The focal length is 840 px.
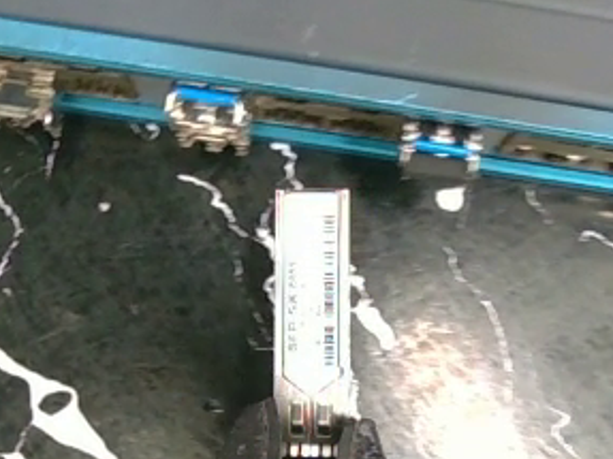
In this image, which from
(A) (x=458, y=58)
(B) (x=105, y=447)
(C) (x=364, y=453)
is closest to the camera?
(C) (x=364, y=453)

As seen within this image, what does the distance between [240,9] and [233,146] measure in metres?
0.03

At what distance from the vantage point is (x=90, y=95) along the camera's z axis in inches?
7.02

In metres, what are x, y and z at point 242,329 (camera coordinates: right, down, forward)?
(-0.014, 0.022, 0.181)

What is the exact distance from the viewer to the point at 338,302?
14.5 cm

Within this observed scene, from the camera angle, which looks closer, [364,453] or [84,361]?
[364,453]

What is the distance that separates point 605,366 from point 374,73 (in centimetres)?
8.6

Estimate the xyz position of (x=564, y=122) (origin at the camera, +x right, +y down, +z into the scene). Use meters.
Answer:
(0.045, -0.018, 0.147)

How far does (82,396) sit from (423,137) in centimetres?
9.0

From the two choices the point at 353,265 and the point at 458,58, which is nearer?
the point at 458,58

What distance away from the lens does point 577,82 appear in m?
0.15

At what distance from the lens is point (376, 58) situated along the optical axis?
148mm

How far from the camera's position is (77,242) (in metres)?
0.18

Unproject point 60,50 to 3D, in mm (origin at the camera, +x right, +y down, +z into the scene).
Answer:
(-42, -30, 147)

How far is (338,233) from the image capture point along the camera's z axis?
14.6cm

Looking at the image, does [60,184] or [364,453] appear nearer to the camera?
[364,453]

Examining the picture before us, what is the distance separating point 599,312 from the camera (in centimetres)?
18.3

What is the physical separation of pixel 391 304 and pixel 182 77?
0.07m

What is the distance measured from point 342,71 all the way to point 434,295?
59 millimetres

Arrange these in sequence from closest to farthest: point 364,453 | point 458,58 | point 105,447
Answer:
point 364,453 < point 458,58 < point 105,447

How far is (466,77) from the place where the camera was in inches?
5.80

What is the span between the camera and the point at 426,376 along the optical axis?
18.0 cm
